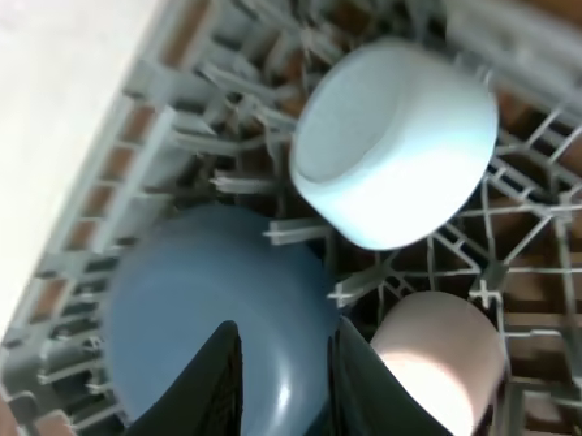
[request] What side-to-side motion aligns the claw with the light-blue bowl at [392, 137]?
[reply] 54 millimetres to the right
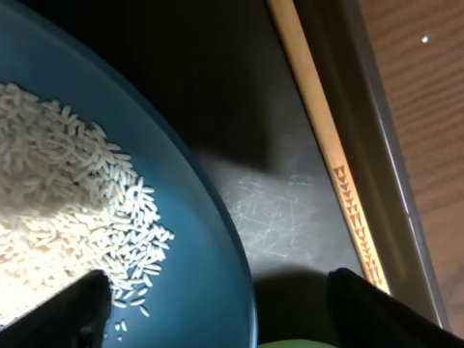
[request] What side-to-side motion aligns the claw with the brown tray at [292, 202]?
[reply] 32 millimetres to the right
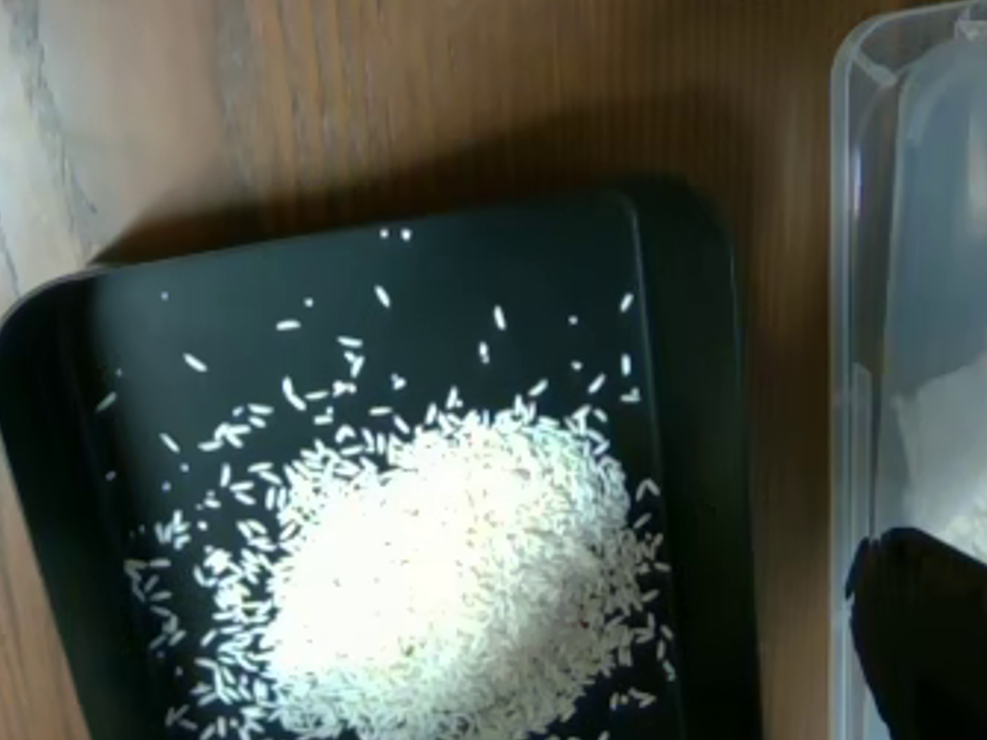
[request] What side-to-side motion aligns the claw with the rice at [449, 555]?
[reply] 12 millimetres to the right
